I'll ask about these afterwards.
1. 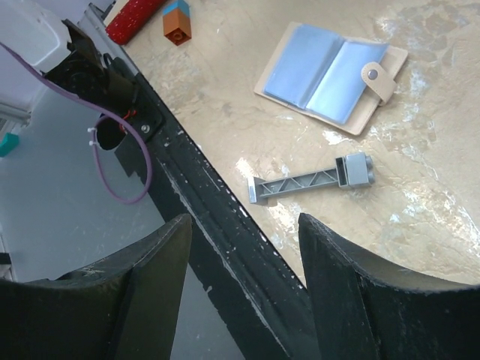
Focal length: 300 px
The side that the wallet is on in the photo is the right.
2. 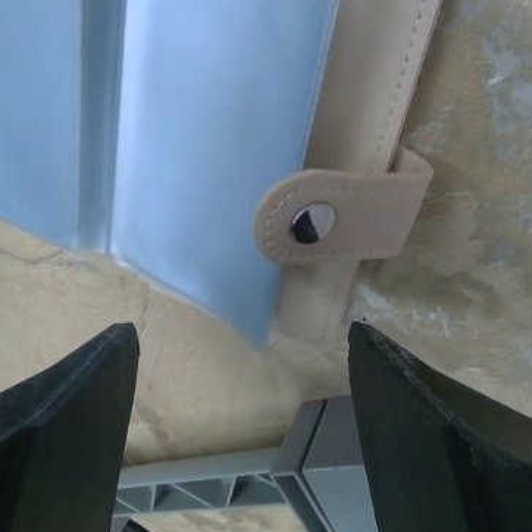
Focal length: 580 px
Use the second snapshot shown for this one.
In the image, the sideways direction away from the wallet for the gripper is right.
